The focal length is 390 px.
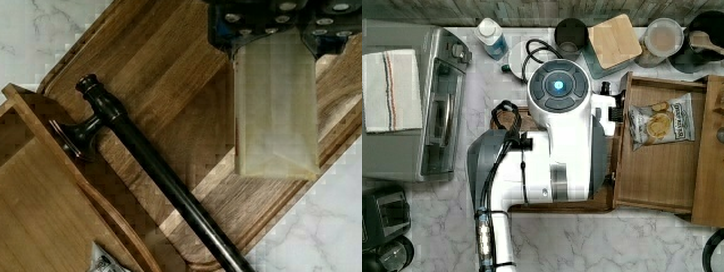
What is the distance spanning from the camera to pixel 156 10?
464mm

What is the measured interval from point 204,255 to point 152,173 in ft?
0.41

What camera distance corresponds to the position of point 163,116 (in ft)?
1.49

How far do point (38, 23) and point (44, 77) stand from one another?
76 mm

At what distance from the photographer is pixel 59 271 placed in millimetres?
451

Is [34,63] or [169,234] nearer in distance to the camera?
[169,234]

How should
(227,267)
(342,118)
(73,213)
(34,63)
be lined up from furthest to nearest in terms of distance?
(34,63)
(73,213)
(342,118)
(227,267)

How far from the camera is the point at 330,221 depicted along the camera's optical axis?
0.43 metres

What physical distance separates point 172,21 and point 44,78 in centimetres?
17.1

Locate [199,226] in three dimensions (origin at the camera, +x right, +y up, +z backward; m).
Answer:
(0.018, -0.088, -0.377)

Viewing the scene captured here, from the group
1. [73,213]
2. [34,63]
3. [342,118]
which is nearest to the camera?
[342,118]

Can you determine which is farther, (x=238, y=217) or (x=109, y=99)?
(x=238, y=217)

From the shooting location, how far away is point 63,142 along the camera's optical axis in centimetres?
37.7

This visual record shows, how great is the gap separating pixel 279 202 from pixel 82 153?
8.69 inches

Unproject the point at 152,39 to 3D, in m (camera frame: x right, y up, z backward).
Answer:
(-0.034, 0.115, -0.462)

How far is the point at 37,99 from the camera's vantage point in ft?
1.35

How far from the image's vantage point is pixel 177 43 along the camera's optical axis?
0.46 m

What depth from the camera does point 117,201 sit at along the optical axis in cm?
39.4

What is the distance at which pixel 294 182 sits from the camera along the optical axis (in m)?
0.43

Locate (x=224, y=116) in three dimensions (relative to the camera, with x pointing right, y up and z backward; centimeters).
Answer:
(5.0, 2.3, -44.2)

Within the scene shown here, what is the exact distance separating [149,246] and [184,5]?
0.28 metres

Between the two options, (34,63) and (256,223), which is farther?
(34,63)

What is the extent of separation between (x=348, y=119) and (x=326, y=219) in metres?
0.12
